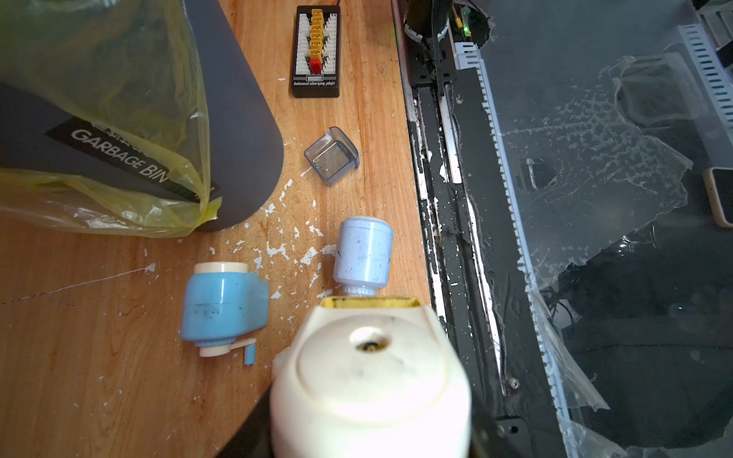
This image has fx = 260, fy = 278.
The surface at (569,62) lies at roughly 40 cm from the camera.
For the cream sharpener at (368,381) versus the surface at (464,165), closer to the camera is the cream sharpener at (368,381).
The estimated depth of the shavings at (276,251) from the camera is 32 cm.
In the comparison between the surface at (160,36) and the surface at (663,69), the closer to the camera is the surface at (160,36).
